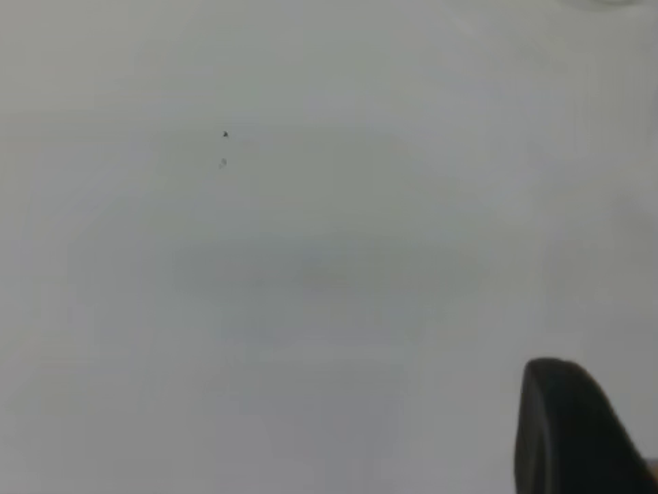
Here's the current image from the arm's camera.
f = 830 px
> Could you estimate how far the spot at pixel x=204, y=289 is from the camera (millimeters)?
About 509 millimeters.
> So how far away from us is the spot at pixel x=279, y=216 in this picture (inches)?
About 20.9 inches.
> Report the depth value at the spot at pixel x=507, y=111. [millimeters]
About 564 millimeters.
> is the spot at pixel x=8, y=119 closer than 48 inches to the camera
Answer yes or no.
Yes.
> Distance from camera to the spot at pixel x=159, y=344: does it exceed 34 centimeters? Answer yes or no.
Yes.
